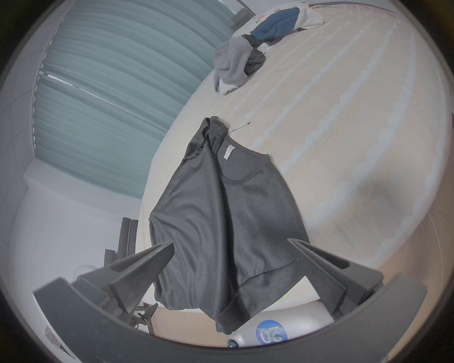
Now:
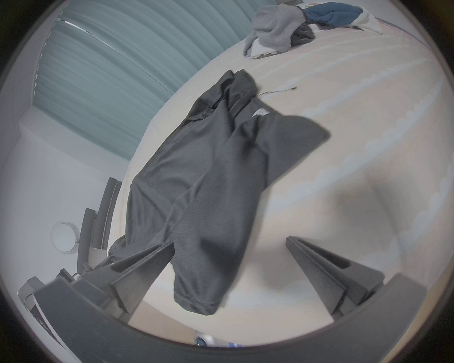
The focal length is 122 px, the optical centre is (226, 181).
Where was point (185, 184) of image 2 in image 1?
[194, 207]
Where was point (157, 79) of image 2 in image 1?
[148, 121]
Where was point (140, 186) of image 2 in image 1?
[159, 217]
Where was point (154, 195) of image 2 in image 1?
[173, 220]
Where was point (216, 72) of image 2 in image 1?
[197, 110]
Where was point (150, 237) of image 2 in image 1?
[176, 251]
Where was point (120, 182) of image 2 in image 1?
[134, 220]
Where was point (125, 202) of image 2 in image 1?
[146, 234]
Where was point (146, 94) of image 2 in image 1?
[141, 136]
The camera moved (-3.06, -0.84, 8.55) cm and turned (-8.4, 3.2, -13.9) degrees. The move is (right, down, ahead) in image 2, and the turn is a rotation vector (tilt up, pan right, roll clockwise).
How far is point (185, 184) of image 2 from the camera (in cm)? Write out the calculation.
Match in image 1: (194, 207)
Lens distortion: small
Corrected for the turn = (194, 207) rotated by (8.4, -3.2, 13.9) degrees = (184, 180)
Parallax in y = 180 - 184 = -4 px, too small to triangulate
Depth by eye: about 19.4 cm
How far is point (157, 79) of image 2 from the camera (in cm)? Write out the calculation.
Match in image 1: (148, 121)
Lens distortion: too large to triangulate
Depth by eye: about 102.9 cm
